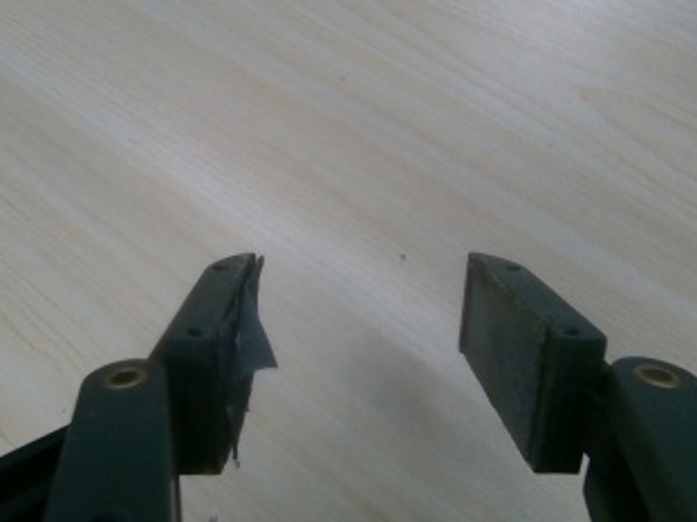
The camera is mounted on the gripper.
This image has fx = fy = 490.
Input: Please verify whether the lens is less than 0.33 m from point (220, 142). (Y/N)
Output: Y.
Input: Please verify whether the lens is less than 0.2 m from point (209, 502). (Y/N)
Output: Y.
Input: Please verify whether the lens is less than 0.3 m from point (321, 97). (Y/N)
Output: Y.
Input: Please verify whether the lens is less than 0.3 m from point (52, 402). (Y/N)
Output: Y.
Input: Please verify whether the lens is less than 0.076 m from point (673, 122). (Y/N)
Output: N.
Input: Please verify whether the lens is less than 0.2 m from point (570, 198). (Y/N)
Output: Y.
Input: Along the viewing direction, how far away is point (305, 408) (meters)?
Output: Approximately 0.143 m.
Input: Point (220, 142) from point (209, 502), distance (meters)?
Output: Approximately 0.119 m.
